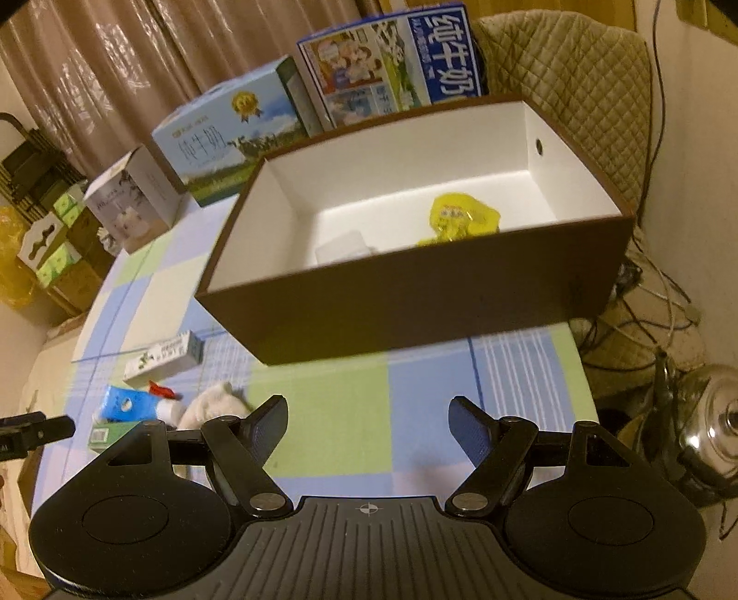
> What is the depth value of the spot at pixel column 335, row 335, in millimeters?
~296 mm
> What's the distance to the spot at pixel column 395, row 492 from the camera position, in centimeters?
~23.9 cm
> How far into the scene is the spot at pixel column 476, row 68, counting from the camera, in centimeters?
~42.8 cm
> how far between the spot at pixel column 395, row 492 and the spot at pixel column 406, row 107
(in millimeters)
~571 mm
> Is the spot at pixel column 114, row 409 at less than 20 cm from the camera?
No
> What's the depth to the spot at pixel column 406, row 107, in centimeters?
~51.5 cm
